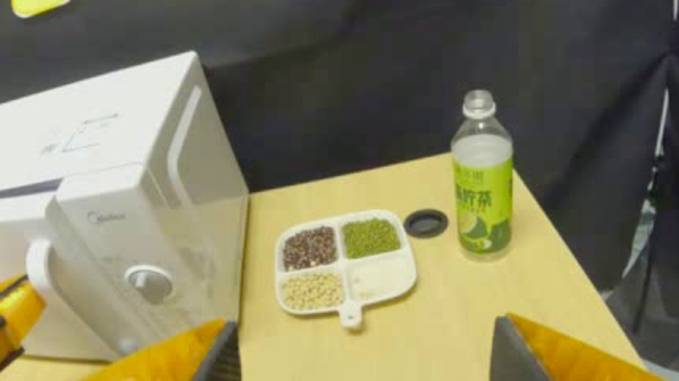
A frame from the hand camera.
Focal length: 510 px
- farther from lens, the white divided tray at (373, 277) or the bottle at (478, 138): The white divided tray
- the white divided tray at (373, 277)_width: 6.3 inches
